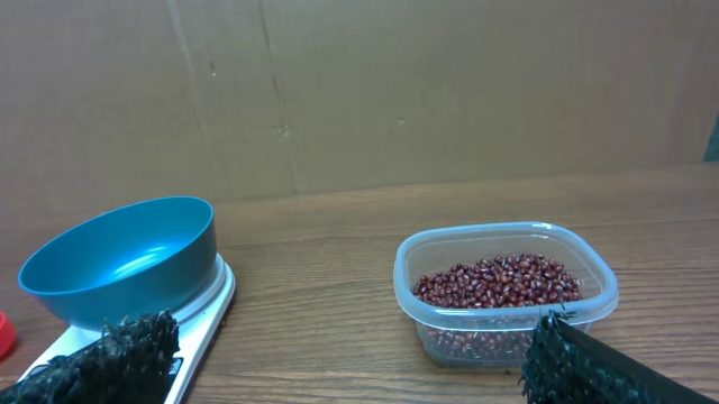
**Question:** After a 13 inches push forward along its pointing axis, is the end effector still shy of the white scale seen at [198, 315]?
**Answer:** no

**Question:** What side-to-side motion aligns the claw with the blue bowl seen at [161, 241]?
**Answer:** 9.2 inches left

**Question:** Would the gripper still be short of the blue bowl seen at [161, 241] after advancing 20 inches in the direction it points?
**Answer:** no

